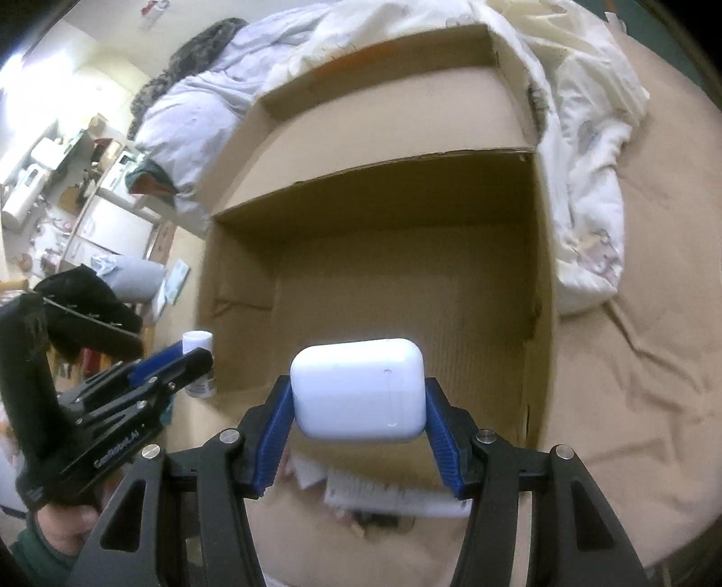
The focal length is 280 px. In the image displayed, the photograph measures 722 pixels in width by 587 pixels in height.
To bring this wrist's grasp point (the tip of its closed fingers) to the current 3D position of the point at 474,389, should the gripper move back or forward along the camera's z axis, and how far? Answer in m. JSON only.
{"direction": "forward", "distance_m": 0.075}

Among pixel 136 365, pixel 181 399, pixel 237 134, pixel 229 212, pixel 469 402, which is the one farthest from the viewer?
pixel 181 399

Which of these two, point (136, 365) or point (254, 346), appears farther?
point (254, 346)

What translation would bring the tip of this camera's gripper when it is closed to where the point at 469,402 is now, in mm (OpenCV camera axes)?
(88, 35, 74)

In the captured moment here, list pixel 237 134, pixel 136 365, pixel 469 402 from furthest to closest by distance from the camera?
pixel 237 134 → pixel 469 402 → pixel 136 365

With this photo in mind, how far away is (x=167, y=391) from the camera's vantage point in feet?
0.445

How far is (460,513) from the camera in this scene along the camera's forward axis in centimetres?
16.8

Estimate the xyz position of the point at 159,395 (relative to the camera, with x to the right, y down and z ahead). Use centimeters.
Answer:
(-11.5, 4.7, 12.5)

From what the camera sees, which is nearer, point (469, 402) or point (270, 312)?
point (469, 402)

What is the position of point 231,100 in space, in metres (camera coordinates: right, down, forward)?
(-0.276, -0.459, 0.422)

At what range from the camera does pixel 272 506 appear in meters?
0.252

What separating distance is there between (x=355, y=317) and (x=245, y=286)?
0.415 feet

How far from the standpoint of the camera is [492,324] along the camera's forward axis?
0.672 ft

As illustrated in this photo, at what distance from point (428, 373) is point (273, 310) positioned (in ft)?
0.638

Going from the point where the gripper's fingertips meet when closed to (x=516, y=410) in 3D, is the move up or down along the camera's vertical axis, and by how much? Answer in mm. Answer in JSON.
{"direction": "down", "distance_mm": 39}

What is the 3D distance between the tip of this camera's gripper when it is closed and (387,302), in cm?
13.4

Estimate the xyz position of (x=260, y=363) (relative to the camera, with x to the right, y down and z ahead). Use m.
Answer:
(-0.114, 0.058, 0.305)

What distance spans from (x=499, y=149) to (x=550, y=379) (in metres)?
0.119

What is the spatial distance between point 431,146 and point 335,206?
0.098 m

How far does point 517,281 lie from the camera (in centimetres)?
19.7

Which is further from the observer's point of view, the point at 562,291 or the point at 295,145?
the point at 295,145

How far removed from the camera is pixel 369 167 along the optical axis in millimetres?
154

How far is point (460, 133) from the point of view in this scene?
133 millimetres

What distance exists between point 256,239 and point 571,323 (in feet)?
1.072

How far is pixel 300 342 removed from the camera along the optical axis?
0.295 m

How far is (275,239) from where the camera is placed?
0.303 metres

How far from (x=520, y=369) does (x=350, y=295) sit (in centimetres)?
17.0
